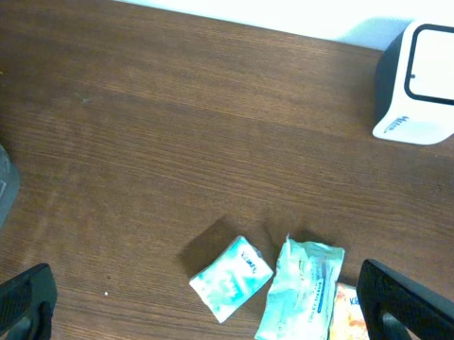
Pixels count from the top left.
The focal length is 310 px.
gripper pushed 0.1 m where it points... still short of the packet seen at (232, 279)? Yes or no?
yes
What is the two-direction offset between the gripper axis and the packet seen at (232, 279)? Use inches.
right: 1.0; down: 6.6
